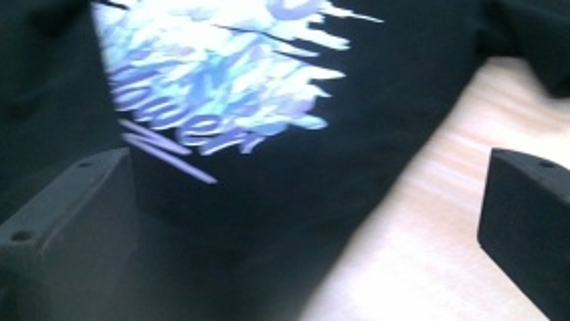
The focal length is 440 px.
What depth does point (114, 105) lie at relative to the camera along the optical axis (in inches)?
8.11

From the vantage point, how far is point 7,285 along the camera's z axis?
59 mm

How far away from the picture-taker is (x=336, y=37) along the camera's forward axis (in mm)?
235

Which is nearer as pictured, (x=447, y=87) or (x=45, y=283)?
(x=45, y=283)

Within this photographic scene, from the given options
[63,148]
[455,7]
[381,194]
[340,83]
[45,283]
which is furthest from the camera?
[455,7]

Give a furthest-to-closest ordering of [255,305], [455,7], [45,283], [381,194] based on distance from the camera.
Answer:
[455,7], [381,194], [255,305], [45,283]

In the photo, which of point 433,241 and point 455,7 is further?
point 455,7

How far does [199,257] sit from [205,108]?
3.04 inches

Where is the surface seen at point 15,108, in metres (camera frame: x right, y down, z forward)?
(-0.130, -0.025, 0.204)

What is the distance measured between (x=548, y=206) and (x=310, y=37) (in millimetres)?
181

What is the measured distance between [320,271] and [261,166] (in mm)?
51

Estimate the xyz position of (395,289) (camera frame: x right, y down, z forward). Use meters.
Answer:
(0.036, 0.043, 0.149)

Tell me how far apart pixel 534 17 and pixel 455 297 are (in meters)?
0.142

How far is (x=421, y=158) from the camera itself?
0.596ft

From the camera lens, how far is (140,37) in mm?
247

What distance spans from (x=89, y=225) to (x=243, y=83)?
0.152 m

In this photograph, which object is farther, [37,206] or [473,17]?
[473,17]

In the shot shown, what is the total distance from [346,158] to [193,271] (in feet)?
0.244

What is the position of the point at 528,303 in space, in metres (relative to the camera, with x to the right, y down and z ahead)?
(0.077, 0.045, 0.143)

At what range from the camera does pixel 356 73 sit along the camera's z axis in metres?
0.214

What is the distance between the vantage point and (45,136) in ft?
0.637

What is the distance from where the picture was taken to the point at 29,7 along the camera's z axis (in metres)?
0.239

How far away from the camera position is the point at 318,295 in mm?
149
